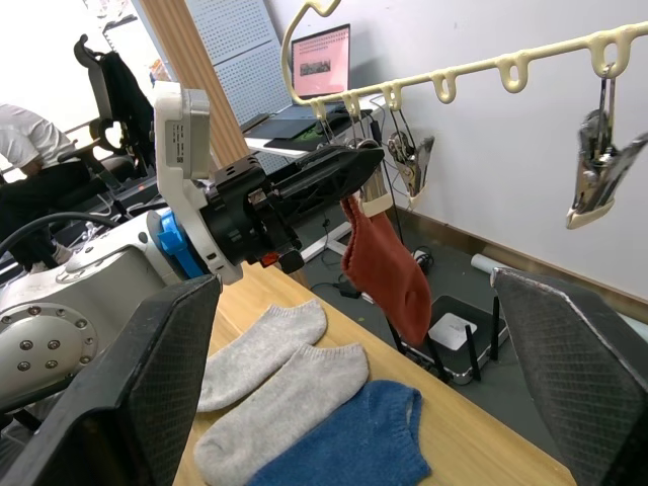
For this image, determine the depth of the point at 234,378.
A: 23.8 inches B: 11.9 inches C: 33.5 inches D: 16.8 inches
D: 16.8 inches
quick check: the point at 591,419 or the point at 313,177 closer to cam?
A: the point at 591,419 B: the point at 313,177
A: the point at 591,419
How far away from the viewer does the point at 621,33 sit?
A: 2.8 inches B: 5.6 inches
B: 5.6 inches
is the camera less than 23 inches away from the point at 197,439
A: No B: Yes
B: Yes
What depth does the camera see the point at 145,440 at?
A: 2.5 inches B: 5.4 inches
A: 2.5 inches
